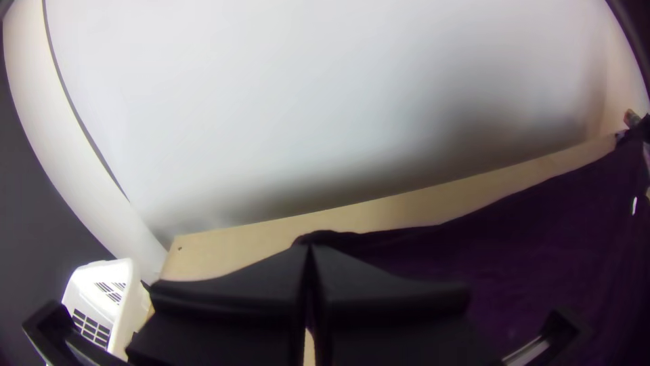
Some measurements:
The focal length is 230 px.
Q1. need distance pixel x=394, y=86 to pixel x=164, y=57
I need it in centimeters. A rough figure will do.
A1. about 44cm

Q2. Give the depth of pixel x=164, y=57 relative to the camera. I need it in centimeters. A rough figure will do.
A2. about 34cm

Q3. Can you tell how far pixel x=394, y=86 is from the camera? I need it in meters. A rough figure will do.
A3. about 0.37m

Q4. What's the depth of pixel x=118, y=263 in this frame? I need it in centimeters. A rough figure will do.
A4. about 27cm

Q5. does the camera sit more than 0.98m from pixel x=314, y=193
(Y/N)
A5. N

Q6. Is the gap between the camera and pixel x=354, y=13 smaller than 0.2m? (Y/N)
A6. N

